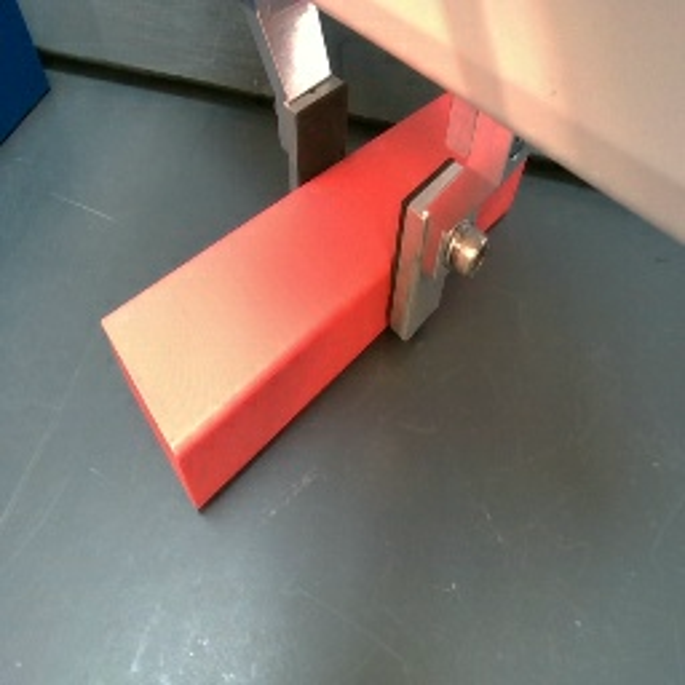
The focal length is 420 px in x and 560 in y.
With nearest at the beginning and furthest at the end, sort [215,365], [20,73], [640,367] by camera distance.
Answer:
[215,365], [640,367], [20,73]

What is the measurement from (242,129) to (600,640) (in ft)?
0.639

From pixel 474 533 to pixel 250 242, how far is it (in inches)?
3.45

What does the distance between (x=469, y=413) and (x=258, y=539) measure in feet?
0.231

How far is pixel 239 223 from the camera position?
0.545ft

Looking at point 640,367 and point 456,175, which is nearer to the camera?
point 456,175

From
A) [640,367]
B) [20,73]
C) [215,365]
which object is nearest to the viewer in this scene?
[215,365]

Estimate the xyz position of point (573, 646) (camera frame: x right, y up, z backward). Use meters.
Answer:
(0.060, -0.056, -0.103)

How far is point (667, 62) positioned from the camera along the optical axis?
1.94 inches

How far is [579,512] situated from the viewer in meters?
0.119

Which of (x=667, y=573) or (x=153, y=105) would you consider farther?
(x=153, y=105)

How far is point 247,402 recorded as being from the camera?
0.101 m

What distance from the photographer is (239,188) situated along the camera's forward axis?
0.577ft

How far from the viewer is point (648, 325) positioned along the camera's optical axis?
155 mm

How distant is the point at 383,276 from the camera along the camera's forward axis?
0.397 ft

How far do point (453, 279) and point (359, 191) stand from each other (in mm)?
49

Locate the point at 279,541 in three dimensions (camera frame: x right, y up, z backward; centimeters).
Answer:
(-1.4, -3.9, -11.1)

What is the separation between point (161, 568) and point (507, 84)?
109 mm

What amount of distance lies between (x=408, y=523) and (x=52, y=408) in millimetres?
108

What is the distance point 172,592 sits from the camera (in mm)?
103

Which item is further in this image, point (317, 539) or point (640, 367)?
point (640, 367)

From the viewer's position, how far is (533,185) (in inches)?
7.47

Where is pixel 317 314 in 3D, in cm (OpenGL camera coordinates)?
(-0.5, 0.6, -11.0)
